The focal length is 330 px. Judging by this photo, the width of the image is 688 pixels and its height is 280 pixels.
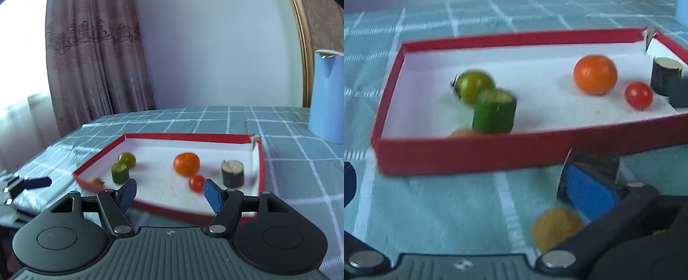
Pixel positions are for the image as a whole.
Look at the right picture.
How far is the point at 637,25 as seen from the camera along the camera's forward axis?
0.530 meters

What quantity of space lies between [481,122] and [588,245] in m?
0.192

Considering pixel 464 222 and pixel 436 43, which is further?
pixel 436 43

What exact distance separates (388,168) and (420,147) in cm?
3.1

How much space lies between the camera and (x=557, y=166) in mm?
238

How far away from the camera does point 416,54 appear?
0.352 meters

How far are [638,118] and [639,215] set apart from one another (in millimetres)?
222

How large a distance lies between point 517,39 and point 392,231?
26.7 cm

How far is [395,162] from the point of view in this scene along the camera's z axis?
0.212 m

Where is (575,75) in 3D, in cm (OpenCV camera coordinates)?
(6.0, -6.2, 31.9)

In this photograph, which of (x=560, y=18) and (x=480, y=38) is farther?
(x=560, y=18)

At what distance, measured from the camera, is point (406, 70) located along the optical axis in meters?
0.342

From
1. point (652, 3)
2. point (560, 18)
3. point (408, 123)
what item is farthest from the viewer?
point (652, 3)

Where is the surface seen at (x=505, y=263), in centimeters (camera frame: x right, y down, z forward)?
(-0.1, 2.6, 6.6)

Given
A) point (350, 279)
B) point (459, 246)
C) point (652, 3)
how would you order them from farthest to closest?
point (652, 3), point (459, 246), point (350, 279)

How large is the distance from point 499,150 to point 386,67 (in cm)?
23.0

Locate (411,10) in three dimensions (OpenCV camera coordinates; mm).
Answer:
(-206, -256, 595)

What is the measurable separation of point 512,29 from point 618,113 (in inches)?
10.30

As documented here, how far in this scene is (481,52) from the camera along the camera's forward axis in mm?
367

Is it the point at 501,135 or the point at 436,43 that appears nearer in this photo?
the point at 501,135

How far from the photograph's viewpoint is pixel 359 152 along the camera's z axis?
0.239 meters

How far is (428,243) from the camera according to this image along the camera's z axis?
0.588 ft

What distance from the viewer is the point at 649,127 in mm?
230
